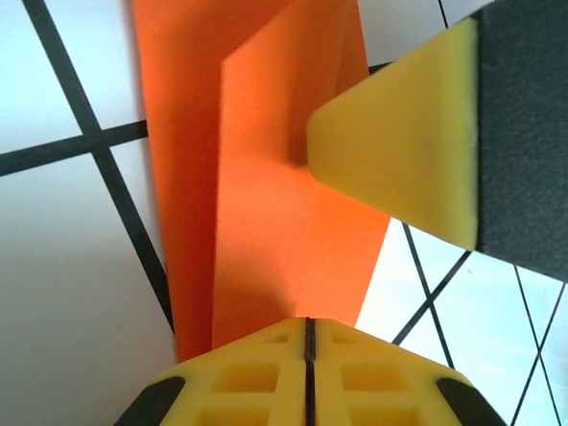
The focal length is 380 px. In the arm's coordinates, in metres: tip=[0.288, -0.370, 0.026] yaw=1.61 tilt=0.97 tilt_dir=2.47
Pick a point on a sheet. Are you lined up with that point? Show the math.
Sheet: pixel (278, 224)
Going straight down, the gripper lands at: (267, 329)
Offset right in the image ≈ -0.007 m (measured parallel to the ground, though from here the point appears right of the landing spot)
Offset up in the image ≈ 0.027 m
Image right, in the arm's axes = (cos(yaw), sin(yaw)) = (cos(1.61), sin(1.61)) = (-0.039, 0.999)
Image up, in the arm's axes = (-sin(yaw), cos(yaw)) = (-0.999, -0.039)
Move = offset right * image right + offset up * image up = -0.007 * (-0.039, 0.999) + 0.027 * (-0.999, -0.039) = (-0.027, -0.008) m
Goal = tip + move = (0.288, -0.370) + (-0.027, -0.008) = (0.261, -0.378) m
Distance to move = sqrt((-0.027)^2 + (-0.008)^2) = 0.028 m
Lined up (within 0.02 m)? 0.028 >= 0.02, so no
